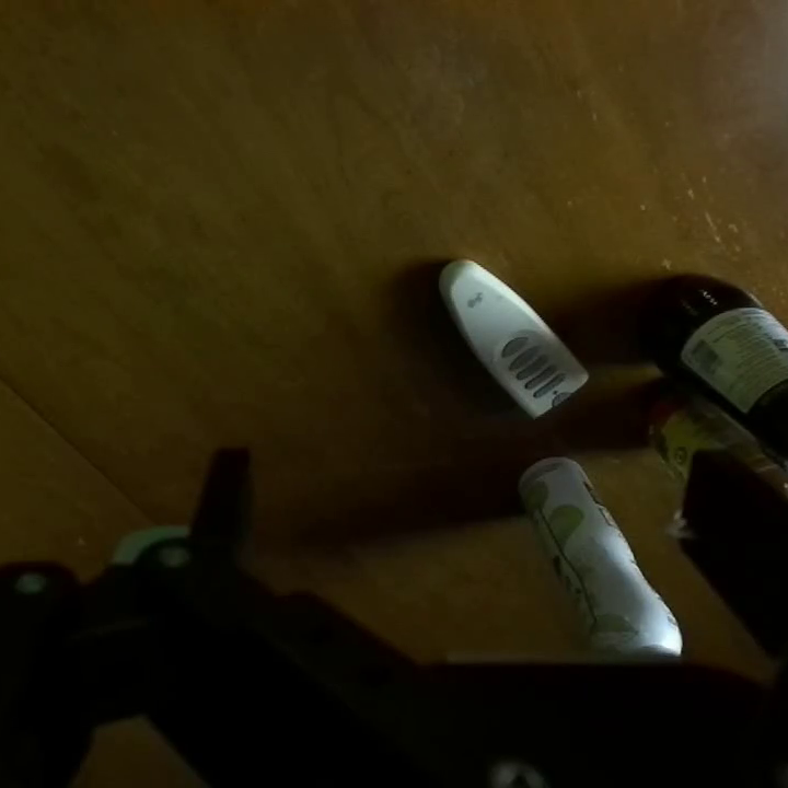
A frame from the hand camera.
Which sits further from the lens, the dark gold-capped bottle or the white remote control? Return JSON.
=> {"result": "white remote control"}
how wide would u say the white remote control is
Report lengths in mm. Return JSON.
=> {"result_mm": 48}
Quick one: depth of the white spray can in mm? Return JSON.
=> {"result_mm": 525}
